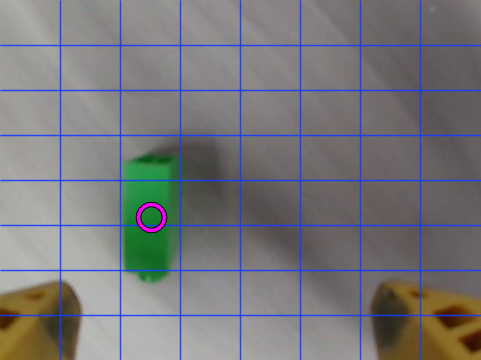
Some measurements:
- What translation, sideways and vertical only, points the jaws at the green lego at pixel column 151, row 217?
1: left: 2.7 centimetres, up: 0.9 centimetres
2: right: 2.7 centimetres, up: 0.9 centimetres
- 1
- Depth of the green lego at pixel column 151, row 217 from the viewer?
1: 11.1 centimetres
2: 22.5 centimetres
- 1
